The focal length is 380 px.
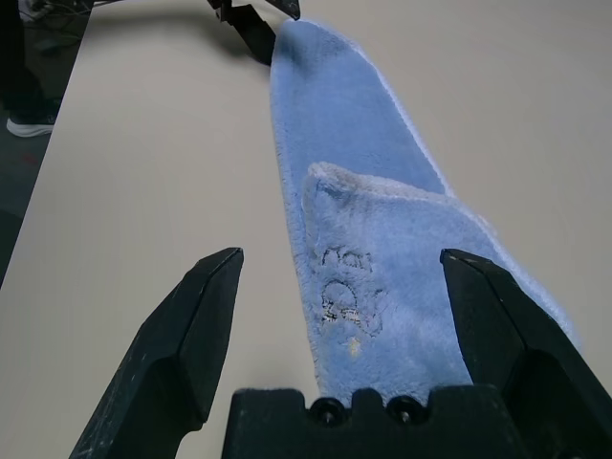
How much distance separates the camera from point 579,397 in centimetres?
6.6

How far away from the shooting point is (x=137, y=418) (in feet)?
0.219

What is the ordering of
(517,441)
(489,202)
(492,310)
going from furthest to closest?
(489,202) > (492,310) > (517,441)

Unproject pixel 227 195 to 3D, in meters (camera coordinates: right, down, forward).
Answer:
(-0.045, -0.021, 0.232)

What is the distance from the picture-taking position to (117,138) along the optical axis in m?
0.249

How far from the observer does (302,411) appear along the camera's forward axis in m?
0.061

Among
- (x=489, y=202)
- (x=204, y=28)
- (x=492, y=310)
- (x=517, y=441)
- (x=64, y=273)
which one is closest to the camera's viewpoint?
(x=517, y=441)

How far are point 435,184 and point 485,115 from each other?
0.458 feet

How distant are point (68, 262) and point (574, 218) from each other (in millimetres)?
330

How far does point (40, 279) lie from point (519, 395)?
0.196 metres

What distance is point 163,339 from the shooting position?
0.077 meters

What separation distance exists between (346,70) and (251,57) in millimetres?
91

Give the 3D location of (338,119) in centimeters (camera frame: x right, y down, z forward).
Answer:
(3.0, -8.9, 29.9)

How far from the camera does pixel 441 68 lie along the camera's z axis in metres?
0.407

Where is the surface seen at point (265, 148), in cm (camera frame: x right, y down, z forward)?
(-2.5, -5.8, 26.7)

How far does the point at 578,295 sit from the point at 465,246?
7.5cm

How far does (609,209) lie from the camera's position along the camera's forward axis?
0.289 metres

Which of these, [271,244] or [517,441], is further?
[271,244]

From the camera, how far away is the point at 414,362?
0.176 meters

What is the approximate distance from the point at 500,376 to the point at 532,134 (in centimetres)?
33.7

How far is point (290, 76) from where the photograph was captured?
1.083ft

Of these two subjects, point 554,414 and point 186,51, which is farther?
point 186,51

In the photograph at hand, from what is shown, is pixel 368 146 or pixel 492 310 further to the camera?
pixel 368 146
